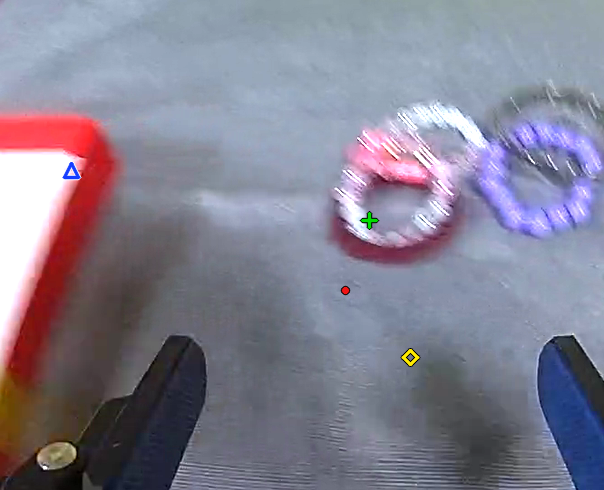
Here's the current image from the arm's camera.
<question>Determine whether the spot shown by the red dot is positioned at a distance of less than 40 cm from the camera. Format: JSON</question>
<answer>{"answer": true}</answer>
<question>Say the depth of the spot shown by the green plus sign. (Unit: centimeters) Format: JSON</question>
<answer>{"answer_cm": 22.0}</answer>
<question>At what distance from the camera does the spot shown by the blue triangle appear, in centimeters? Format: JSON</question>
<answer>{"answer_cm": 20.6}</answer>
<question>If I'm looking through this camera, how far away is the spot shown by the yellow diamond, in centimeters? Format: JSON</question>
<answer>{"answer_cm": 18.2}</answer>
